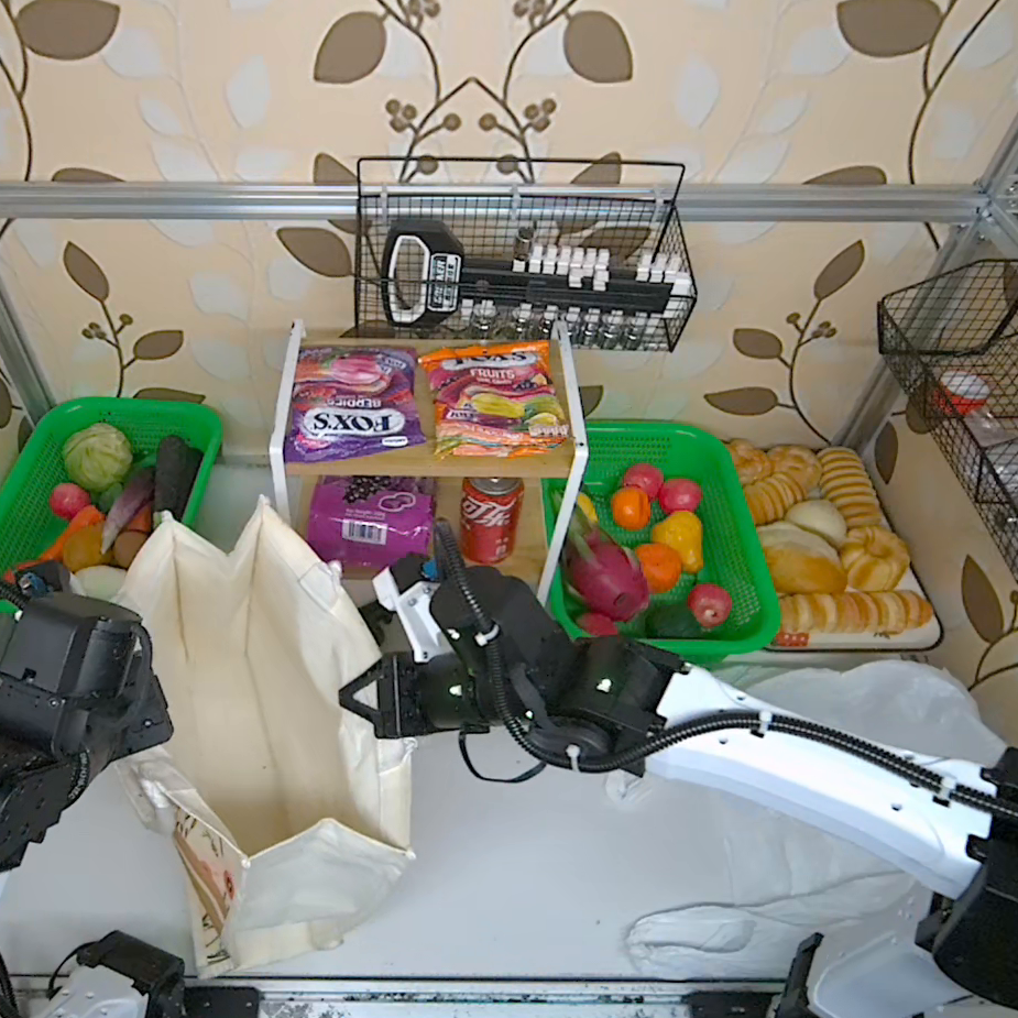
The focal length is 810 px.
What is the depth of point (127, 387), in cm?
116.6
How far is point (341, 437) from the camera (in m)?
0.76
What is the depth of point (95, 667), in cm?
46.2
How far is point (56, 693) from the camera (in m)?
0.44
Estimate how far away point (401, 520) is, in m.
0.86
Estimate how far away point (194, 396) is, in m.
1.16
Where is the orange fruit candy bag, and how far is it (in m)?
(482, 406), 0.770 m
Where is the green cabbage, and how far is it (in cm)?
(98, 457), 112.2 cm
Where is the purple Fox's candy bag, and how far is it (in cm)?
(338, 408), 78.1 cm
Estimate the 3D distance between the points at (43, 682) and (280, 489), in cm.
37.7
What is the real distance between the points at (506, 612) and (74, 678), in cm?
26.7
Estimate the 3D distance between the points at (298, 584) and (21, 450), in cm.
61.5
